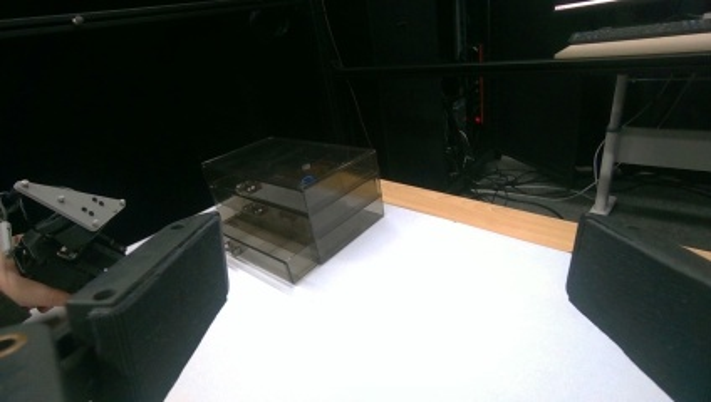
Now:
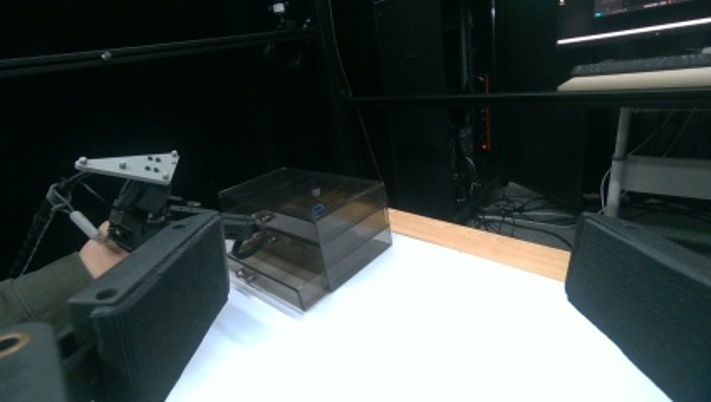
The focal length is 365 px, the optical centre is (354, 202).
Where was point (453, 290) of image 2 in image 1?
[448, 261]
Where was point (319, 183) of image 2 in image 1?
[308, 153]
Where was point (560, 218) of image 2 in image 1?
[553, 191]
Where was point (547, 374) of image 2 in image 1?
[545, 344]
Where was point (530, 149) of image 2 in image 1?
[524, 122]
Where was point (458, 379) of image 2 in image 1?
[453, 350]
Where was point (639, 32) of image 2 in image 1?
out of view
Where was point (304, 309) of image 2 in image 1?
[293, 282]
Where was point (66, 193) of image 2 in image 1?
moved
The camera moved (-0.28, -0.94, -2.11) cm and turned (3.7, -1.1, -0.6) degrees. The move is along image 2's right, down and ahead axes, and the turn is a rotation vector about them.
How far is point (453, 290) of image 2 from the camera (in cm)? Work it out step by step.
Match in image 1: (448, 261)
Lens distortion: small
Without the rotation = (448, 261) rotated by (-3.7, 1.1, 0.6) degrees = (456, 287)
Parallax in x = 456 − 453 = 3 px, too small to triangulate
Depth by eye ≈ 42.6 cm
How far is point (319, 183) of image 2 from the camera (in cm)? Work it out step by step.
Match in image 1: (308, 153)
Lens distortion: small
Without the rotation = (308, 153) rotated by (-3.7, 1.1, 0.6) degrees = (316, 176)
Parallax in y = 176 − 183 = -7 px, too small to triangulate
Depth by eye ≈ 56.4 cm
